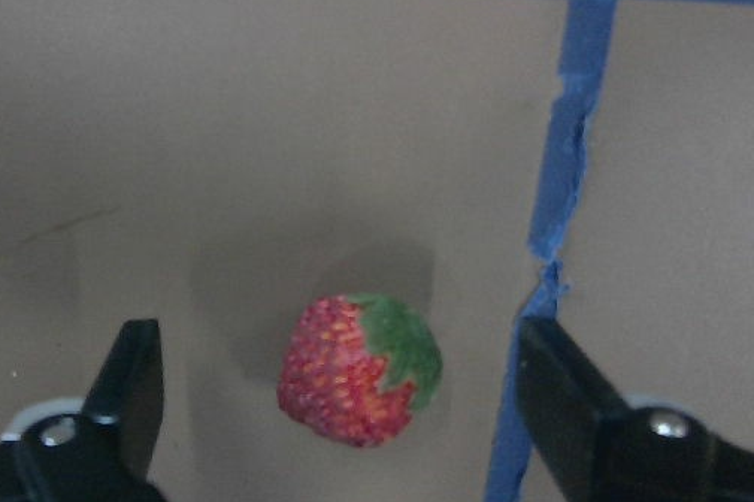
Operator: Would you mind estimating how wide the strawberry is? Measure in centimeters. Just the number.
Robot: 3.1
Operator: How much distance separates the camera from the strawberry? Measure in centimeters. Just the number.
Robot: 13.8
